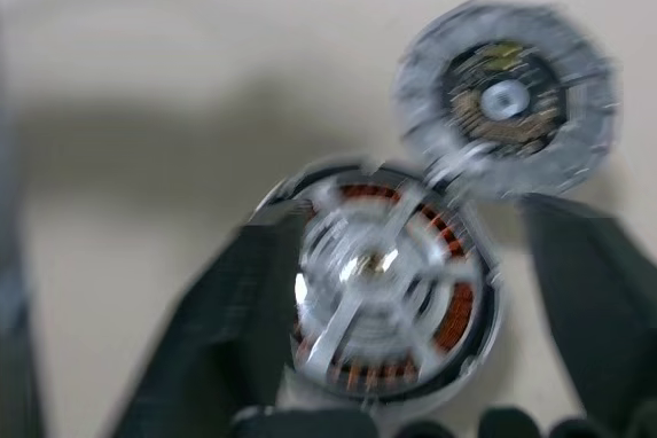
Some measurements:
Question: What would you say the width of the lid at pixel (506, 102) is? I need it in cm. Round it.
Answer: 9 centimeters

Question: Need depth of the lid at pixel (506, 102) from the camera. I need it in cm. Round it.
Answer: 19 centimeters

